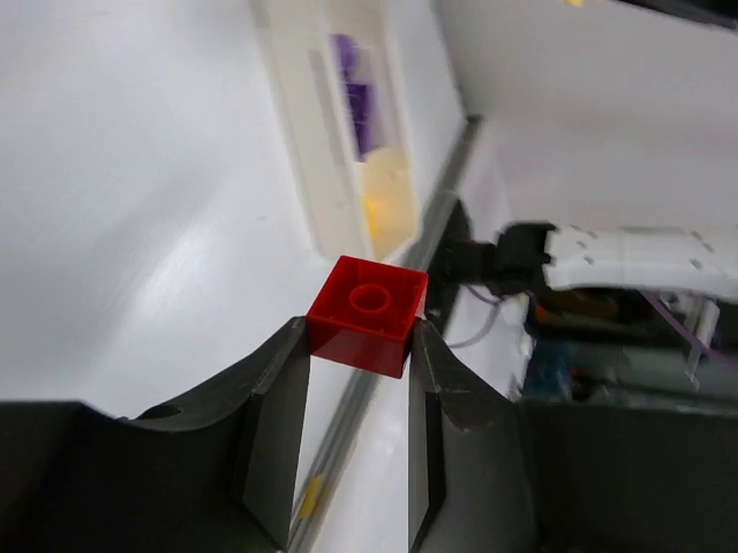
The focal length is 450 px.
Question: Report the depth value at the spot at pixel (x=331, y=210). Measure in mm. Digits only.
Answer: 379

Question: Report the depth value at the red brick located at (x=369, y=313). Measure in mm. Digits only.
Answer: 136

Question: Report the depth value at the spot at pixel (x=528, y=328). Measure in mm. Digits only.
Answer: 1087

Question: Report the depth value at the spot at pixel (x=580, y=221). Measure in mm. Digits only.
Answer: 863

